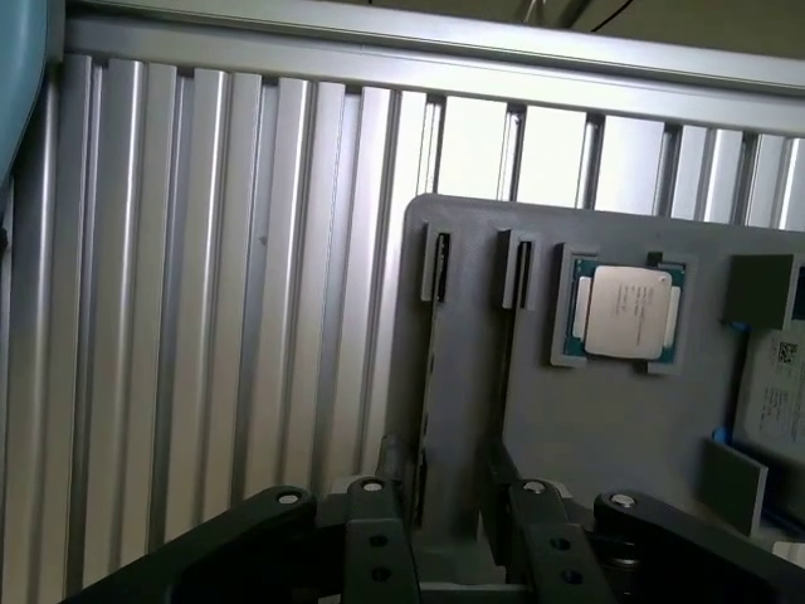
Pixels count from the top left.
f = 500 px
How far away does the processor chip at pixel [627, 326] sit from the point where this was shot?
approx. 9.0 in
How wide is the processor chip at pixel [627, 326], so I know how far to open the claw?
approx. 1.5 in
